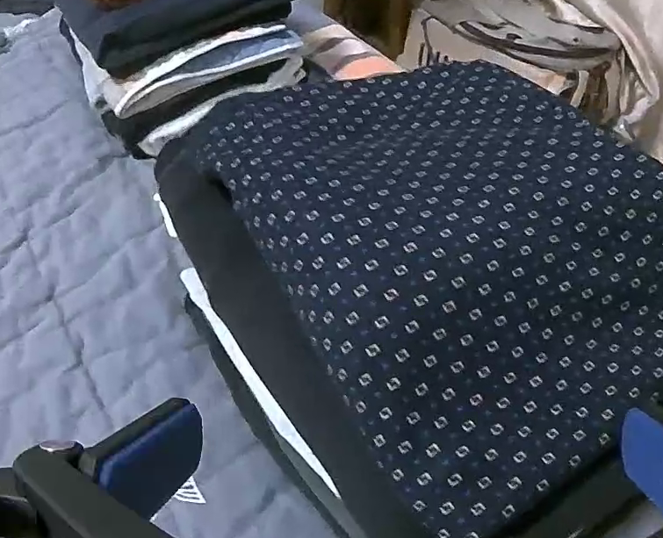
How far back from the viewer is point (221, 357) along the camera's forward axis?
19.26 inches

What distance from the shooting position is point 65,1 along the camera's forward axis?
2.245 ft

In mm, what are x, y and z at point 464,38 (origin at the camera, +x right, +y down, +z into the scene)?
(257, -456, 1220)

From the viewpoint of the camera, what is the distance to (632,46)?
3.606 ft

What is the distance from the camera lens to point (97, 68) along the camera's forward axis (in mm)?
678

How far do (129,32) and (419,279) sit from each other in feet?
1.674

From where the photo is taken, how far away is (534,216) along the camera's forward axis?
29.1cm

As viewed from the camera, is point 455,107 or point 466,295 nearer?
point 466,295

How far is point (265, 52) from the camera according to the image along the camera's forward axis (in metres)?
0.694

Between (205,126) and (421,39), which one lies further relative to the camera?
(421,39)

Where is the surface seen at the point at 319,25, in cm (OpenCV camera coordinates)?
(-2.4, -36.3, 93.3)

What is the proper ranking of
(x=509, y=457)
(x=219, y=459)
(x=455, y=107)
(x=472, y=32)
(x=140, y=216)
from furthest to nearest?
(x=472, y=32) > (x=140, y=216) > (x=219, y=459) > (x=455, y=107) > (x=509, y=457)

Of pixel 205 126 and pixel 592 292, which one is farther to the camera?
pixel 205 126

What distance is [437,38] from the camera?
129.0 centimetres

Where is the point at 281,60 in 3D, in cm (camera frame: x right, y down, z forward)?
(-6.3, -24.6, 75.0)

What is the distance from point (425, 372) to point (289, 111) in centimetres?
18.8

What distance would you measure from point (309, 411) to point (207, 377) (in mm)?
212

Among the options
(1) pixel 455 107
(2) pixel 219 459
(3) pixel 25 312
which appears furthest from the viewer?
(3) pixel 25 312

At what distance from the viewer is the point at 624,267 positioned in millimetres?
278

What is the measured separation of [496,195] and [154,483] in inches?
9.10

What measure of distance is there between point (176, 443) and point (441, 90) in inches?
11.98

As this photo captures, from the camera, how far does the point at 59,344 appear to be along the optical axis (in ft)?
1.719

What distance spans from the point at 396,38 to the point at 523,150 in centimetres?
123.1
